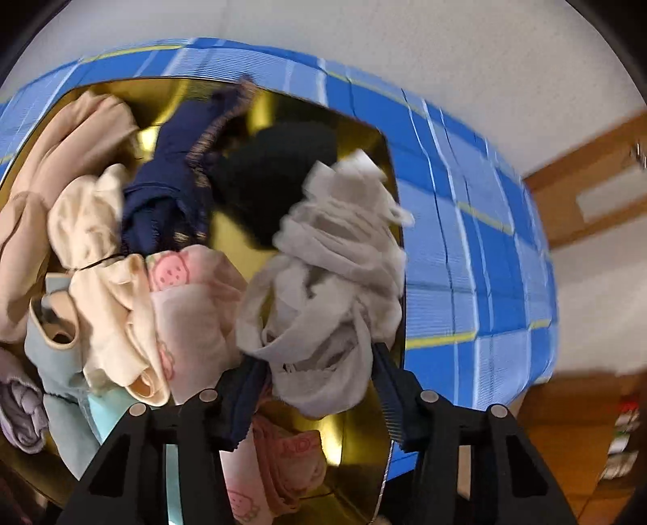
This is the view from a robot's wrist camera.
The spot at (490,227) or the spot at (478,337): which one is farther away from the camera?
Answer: the spot at (490,227)
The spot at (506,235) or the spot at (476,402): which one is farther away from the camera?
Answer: the spot at (506,235)
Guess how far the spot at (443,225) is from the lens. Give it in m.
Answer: around 0.236 m
